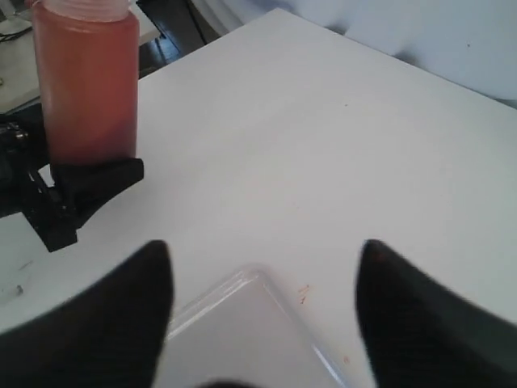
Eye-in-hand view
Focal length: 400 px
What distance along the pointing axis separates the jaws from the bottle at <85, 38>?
The bottle at <85, 38> is 12.0 cm ahead.

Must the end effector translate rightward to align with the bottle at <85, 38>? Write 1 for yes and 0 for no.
0

